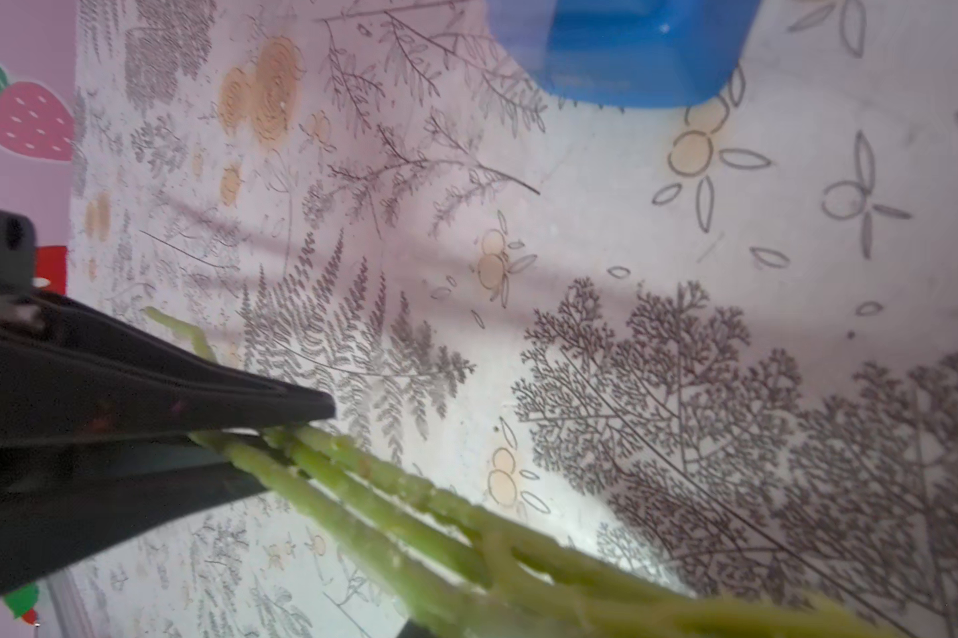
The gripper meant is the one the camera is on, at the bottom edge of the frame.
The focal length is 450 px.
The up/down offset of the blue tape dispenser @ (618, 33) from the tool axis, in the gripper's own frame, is 100 millimeters up.
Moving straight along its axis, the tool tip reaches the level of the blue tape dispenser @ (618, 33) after 36 millimeters.
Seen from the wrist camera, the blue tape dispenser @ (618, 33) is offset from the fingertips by 14 millimeters right.
